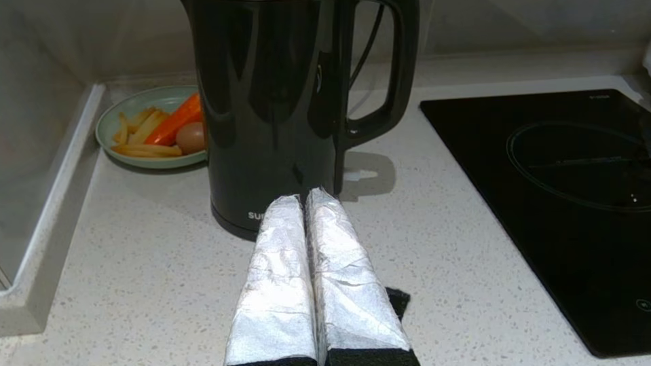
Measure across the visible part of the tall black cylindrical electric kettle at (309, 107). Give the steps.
Physical size: about 18.6 cm
Opposite edges: (201, 107), (406, 107)
Size in pixels = 406 - 201 = 205 px
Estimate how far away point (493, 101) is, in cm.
65.2
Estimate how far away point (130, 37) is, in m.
0.632
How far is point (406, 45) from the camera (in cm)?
36.4
